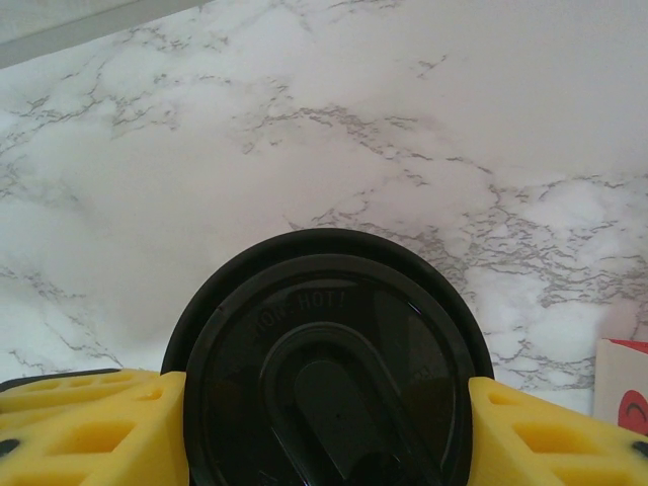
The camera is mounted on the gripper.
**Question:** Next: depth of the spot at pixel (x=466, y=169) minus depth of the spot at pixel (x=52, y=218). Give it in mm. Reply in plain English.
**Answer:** Just about -67 mm.

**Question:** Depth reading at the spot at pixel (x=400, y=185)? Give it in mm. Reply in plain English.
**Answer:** That's 182 mm.

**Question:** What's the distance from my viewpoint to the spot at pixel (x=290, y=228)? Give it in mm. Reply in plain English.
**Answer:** It's about 196 mm away.

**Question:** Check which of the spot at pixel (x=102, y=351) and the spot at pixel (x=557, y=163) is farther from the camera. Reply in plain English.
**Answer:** The spot at pixel (x=102, y=351) is further.

